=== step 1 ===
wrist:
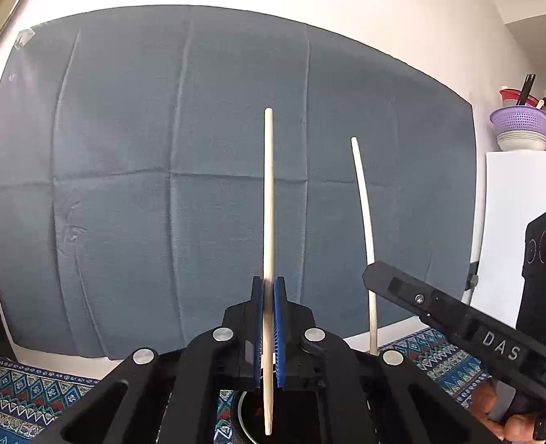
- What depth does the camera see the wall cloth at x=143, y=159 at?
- 31.5 centimeters.
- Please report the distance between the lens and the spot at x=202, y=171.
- 34.3 centimeters.
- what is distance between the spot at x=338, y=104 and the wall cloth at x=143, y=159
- 32.8 centimeters.
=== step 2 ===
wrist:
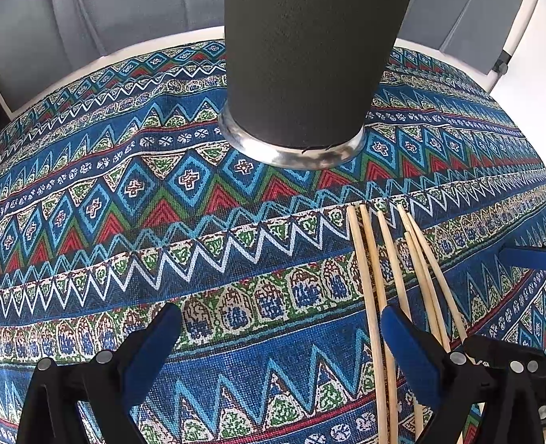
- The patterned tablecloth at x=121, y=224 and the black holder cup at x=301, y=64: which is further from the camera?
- The patterned tablecloth.
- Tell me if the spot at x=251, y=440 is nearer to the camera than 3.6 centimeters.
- No.
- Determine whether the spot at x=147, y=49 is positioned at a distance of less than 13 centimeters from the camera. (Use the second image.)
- No.
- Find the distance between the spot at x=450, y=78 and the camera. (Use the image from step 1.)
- 50.7 centimeters.
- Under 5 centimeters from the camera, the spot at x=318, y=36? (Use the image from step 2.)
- No.
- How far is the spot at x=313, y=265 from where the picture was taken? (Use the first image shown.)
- 41.7 centimeters.
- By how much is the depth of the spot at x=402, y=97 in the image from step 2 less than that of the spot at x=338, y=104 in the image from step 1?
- 17.1 centimeters.
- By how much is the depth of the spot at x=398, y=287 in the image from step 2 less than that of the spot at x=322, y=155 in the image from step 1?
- 27.6 centimeters.
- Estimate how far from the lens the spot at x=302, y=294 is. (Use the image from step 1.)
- 41.8 centimeters.
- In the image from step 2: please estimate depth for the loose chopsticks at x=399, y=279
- 12.5 centimeters.
